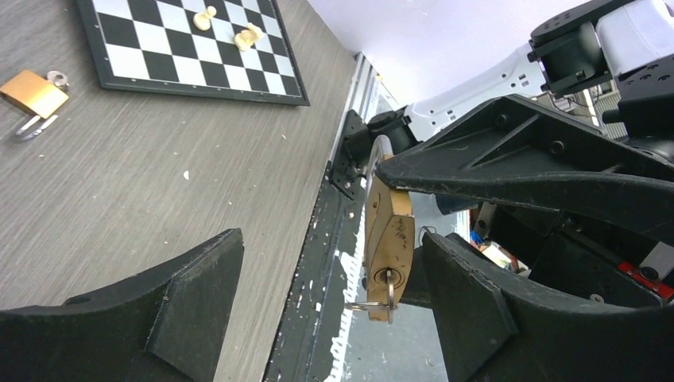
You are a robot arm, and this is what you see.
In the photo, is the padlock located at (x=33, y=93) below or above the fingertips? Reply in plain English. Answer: In the photo, the padlock located at (x=33, y=93) is above the fingertips.
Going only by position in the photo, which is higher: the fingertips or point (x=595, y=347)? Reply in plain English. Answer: In the photo, the fingertips appear higher than point (x=595, y=347).
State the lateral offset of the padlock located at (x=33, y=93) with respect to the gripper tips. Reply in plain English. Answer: I'd say 26.2 centimetres to the left.
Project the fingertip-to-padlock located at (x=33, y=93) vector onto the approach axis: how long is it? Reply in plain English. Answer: The padlock located at (x=33, y=93) is 17.7 centimetres ahead.
